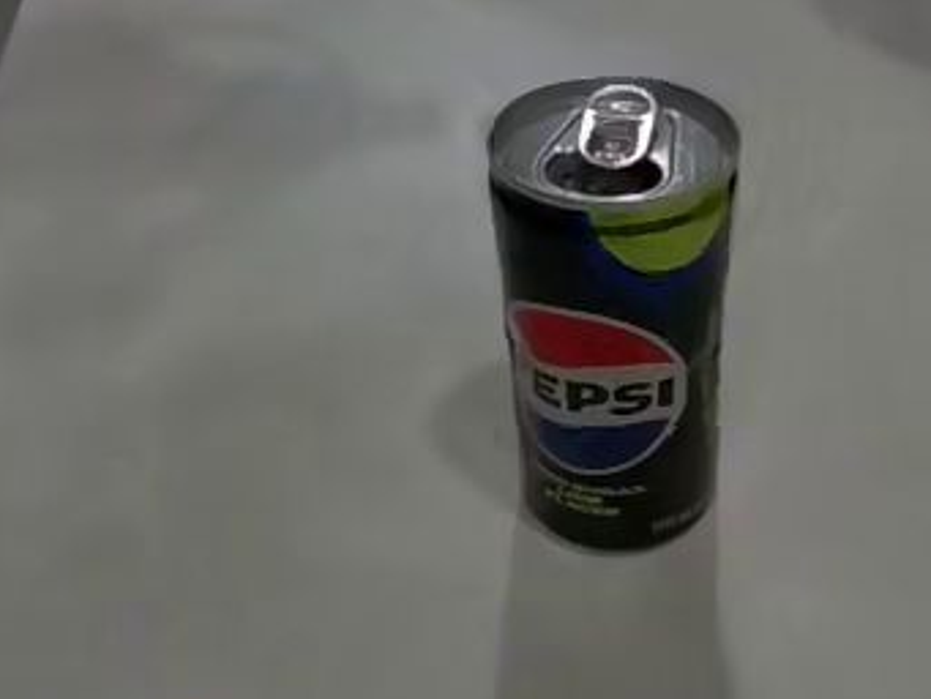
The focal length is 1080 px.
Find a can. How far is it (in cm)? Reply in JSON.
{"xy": [612, 236], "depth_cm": 20.0}
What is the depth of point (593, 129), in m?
0.216
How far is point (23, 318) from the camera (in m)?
0.338
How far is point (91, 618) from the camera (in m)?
0.252
